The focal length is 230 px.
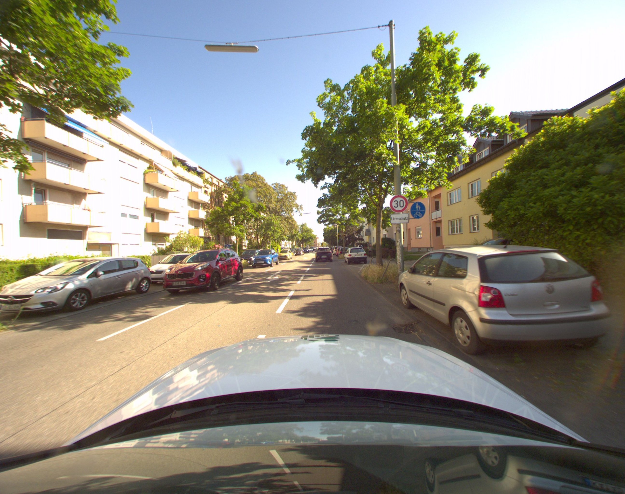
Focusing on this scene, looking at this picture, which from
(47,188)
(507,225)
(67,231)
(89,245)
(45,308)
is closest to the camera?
(45,308)

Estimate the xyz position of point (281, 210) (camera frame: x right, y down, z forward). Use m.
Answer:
(-6.31, -6.12, 41.46)

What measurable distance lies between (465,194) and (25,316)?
2736 centimetres

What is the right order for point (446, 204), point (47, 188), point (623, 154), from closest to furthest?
1. point (623, 154)
2. point (47, 188)
3. point (446, 204)

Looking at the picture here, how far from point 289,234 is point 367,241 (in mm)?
29893

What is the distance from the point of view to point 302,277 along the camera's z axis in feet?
37.7

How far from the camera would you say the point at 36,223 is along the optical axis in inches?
623

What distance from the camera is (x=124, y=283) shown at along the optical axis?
838 centimetres

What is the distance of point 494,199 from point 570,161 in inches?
82.0

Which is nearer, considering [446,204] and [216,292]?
[216,292]

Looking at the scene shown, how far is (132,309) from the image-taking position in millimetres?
6387

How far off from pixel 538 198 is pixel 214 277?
410 inches

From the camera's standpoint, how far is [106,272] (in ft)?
25.3

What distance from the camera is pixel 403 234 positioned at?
41875mm

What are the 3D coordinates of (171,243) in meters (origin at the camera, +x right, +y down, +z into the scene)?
(-16.65, -0.19, 26.85)

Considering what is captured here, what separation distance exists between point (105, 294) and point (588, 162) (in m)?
14.2

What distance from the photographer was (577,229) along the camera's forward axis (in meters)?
5.49

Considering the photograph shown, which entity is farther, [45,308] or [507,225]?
[507,225]

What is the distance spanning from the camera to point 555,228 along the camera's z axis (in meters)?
5.95

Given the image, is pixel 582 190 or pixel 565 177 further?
pixel 565 177

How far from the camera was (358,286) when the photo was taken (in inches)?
353

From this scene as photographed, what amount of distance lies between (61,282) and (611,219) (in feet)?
44.3

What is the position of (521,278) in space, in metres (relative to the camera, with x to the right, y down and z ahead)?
(2.59, 0.41, 2.97)
